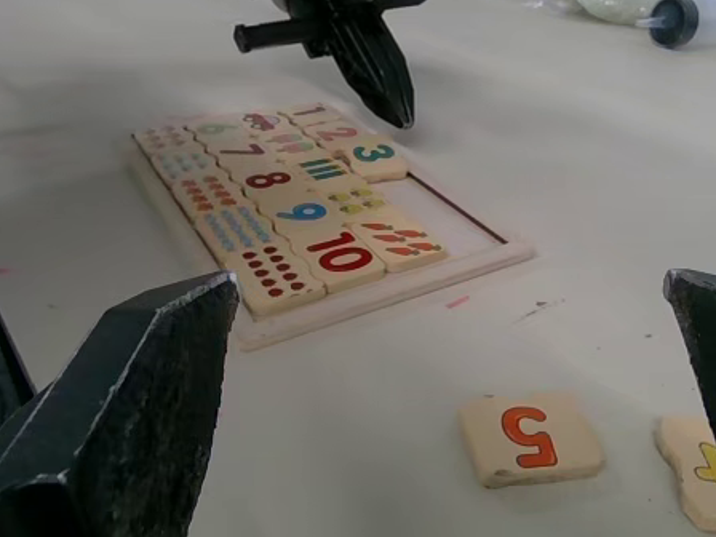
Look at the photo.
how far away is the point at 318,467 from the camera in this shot 16.8 centimetres
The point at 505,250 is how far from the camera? 25.9 centimetres
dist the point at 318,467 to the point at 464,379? 5.5 centimetres
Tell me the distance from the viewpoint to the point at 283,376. 19.6 centimetres
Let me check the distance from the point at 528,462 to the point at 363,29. 25.1 centimetres
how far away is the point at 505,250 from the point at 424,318 5.9 centimetres
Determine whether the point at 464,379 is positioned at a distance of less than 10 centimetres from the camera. nope
